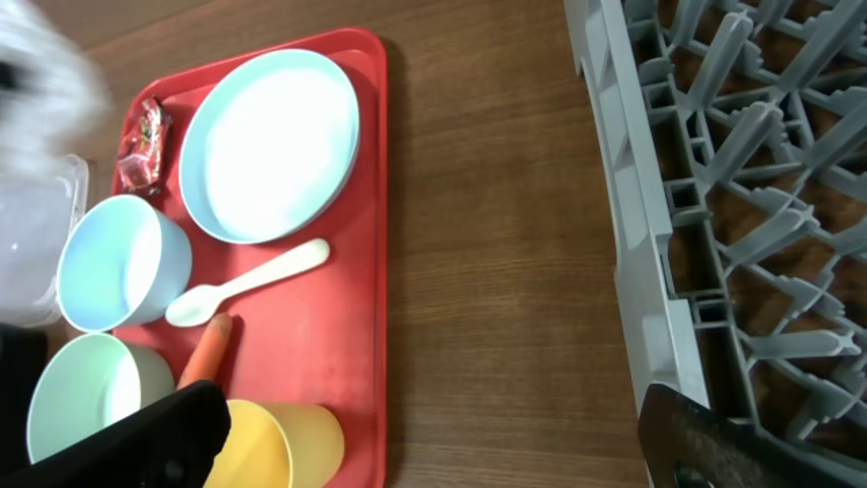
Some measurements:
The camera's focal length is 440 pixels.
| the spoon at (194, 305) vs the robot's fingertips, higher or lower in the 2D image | higher |
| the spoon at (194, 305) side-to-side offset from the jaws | left 20 centimeters |
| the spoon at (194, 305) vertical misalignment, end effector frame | down 13 centimeters |
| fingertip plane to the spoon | 24 centimeters |
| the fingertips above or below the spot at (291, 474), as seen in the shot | above |
